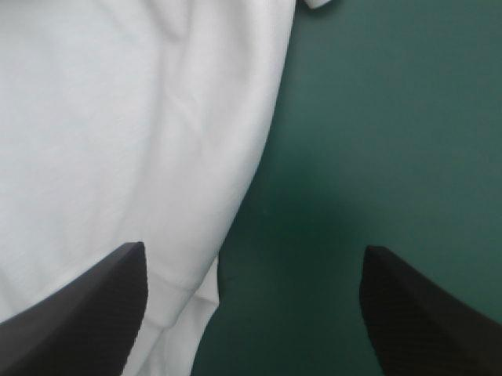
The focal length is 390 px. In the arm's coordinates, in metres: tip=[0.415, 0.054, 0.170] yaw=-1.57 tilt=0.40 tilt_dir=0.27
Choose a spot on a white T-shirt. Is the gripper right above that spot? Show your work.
White T-shirt: at (136, 102)
Where the gripper would land: (269, 234)
Offset right in the image ≈ -0.072 m
Offset up in the image ≈ 0.069 m
Image right, in the arm's axes = (cos(yaw), sin(yaw)) = (cos(-1.57), sin(-1.57)) = (0.001, -1.000)
Image up, in the arm's axes = (-sin(yaw), cos(yaw)) = (1.000, 0.001)
Move = offset right × image right + offset up × image up = -0.072 × (0.001, -1.000) + 0.069 × (1.000, 0.001) = (0.069, 0.072) m
Goal = tip + move = (0.415, 0.054) + (0.069, 0.072) = (0.484, 0.126) m
Distance to move = √(0.069² + 0.072²) = 0.100 m
Lined up (within 0.02 m)? 0.100 ≥ 0.02, so no
